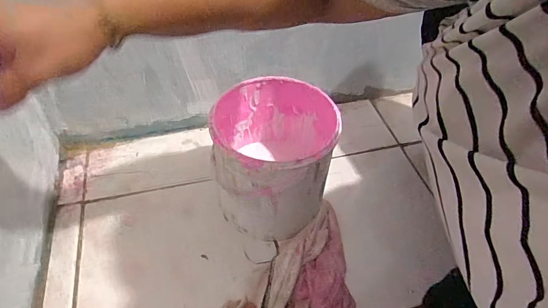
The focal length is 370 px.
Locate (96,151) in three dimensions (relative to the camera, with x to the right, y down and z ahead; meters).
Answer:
(-0.327, -0.004, 0.687)

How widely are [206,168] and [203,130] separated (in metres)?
0.100

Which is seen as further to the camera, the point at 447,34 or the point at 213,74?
the point at 213,74

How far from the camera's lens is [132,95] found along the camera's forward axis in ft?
2.153

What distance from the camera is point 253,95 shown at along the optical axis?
1.910ft

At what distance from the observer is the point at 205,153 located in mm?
700

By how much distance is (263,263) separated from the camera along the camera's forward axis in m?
0.554

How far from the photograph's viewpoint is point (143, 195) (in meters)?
0.633

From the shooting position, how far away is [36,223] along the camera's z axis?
539 mm

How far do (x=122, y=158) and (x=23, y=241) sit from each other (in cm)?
22.0

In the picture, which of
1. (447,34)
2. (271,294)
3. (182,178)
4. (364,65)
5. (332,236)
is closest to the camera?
(447,34)

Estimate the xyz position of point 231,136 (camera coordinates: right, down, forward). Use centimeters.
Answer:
(-7.0, -2.9, 61.2)

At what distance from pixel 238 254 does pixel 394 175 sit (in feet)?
1.142

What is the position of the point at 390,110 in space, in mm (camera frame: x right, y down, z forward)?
(253, -94, 807)

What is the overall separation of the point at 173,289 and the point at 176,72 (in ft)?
1.165

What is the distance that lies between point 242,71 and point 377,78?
0.942 ft

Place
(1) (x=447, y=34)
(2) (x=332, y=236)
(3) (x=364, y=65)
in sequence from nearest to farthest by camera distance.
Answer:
(1) (x=447, y=34) < (2) (x=332, y=236) < (3) (x=364, y=65)

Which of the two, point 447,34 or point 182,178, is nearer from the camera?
point 447,34

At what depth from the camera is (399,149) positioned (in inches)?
28.82

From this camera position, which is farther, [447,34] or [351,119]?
[351,119]

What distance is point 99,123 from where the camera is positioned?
67.5 centimetres

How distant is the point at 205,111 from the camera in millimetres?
721

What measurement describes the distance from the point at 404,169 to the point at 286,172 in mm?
359
